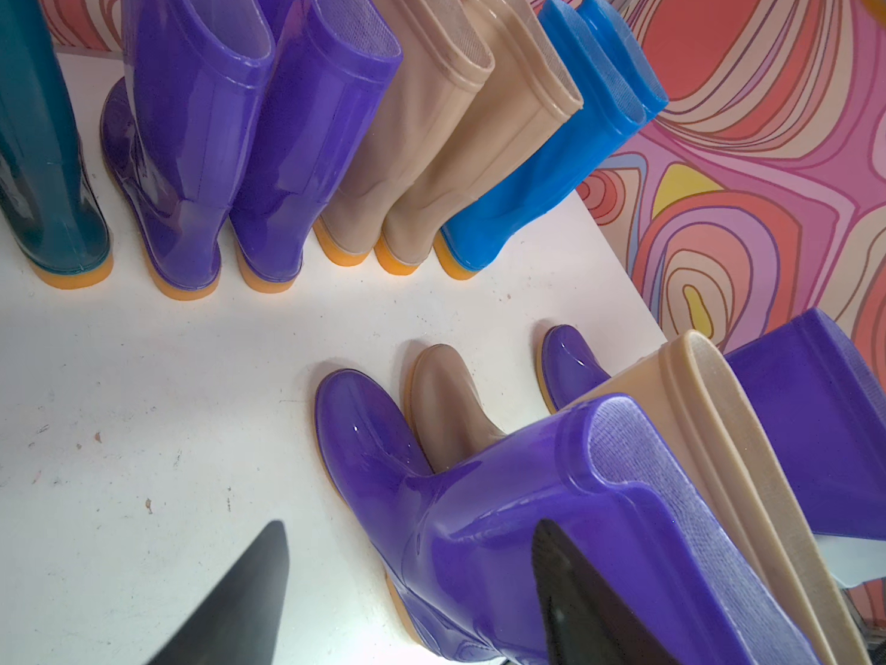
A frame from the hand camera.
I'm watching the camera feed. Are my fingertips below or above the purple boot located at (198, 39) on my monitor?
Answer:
Below.
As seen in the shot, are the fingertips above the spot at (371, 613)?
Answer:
Yes.
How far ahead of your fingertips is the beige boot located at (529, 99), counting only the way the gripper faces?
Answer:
29.5 cm.
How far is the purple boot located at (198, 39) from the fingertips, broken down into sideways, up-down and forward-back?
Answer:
Left: 9.1 cm / up: 10.9 cm / forward: 14.1 cm.
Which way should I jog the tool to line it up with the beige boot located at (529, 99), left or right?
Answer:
Right.
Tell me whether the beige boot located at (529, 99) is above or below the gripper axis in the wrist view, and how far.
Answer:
Up: 8.8 cm.
